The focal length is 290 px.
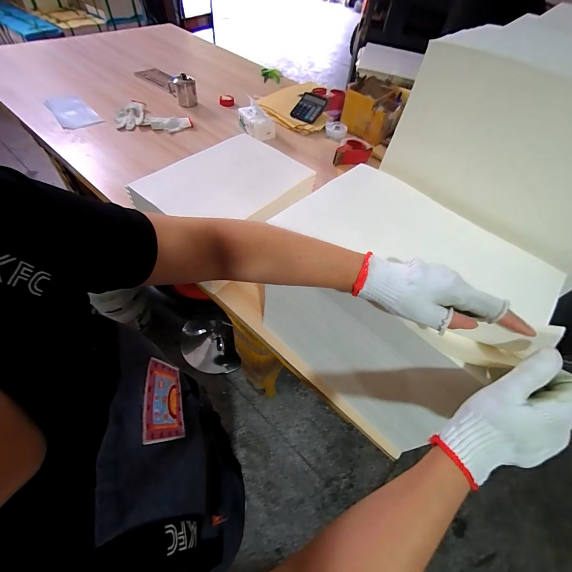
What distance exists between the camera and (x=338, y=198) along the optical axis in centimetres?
52.0

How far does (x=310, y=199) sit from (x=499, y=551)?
1547 millimetres

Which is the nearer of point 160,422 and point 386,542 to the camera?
point 386,542

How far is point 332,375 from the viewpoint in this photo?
1.861ft

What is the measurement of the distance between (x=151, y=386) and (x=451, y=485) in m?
0.299

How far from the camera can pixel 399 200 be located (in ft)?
1.726

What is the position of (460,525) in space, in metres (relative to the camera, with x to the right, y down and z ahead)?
(0.713, 0.976, 1.168)

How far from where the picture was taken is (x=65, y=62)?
1.445 metres

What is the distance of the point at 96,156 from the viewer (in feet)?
3.329

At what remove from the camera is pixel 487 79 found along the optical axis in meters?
0.402

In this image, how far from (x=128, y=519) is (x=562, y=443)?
36.5 centimetres

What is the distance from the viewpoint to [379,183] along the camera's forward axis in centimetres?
52.6

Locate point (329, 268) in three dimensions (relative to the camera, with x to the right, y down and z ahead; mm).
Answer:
(51, -20, 336)

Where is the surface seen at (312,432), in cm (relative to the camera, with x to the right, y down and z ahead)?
(12.0, 67.0, 130.6)

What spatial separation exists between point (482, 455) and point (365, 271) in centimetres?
20.4

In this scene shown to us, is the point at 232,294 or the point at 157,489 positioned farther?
the point at 232,294

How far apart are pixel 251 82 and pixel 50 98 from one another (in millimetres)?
917

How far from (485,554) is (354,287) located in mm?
1445

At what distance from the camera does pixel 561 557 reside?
1.082 meters

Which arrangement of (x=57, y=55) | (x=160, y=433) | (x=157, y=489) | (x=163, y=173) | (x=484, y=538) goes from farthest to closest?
1. (x=57, y=55)
2. (x=484, y=538)
3. (x=163, y=173)
4. (x=160, y=433)
5. (x=157, y=489)

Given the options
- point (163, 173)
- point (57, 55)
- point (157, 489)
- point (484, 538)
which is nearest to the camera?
point (157, 489)

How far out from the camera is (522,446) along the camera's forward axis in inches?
9.98

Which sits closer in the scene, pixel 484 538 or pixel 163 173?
pixel 163 173
